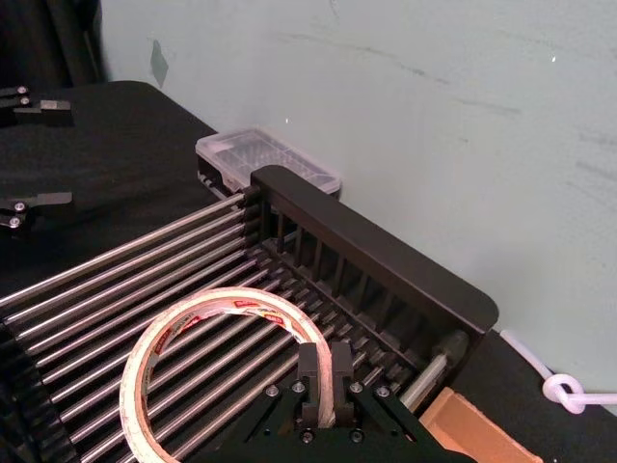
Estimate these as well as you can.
Question: Which is the more faraway one, the surface at (51, 111) or the surface at (358, 209)?
Answer: the surface at (358, 209)

Question: How far is the surface at (38, 258) from me, looking through this camera? No need to be exact.
Answer: around 35 cm

Question: How far is the surface at (356, 64) from where the picture was taken? No need to be exact.
Answer: around 33 cm

Question: Camera-to-surface at (298, 247) range? No need to be exact.
Answer: around 32 cm

Question: Measure the surface at (51, 111) to the surface at (38, 258), straight line. No need to be exact.
Answer: around 16 cm

Question: Estimate the distance between the camera and the surface at (174, 419). No need to be exact.
Answer: around 23 cm

